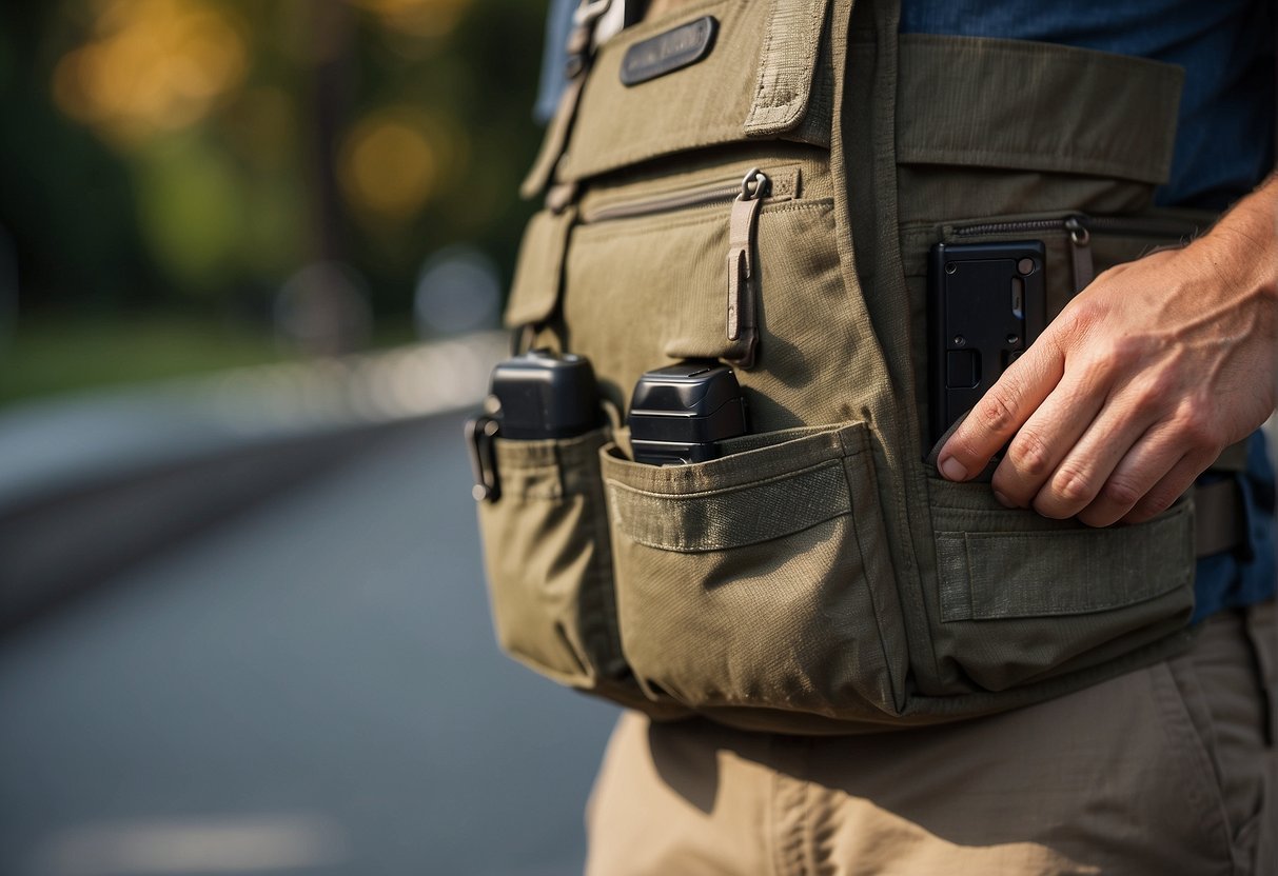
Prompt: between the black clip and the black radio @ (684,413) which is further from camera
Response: The black clip

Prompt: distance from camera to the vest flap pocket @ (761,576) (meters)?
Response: 0.951 meters

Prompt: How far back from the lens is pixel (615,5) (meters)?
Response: 1.111 meters

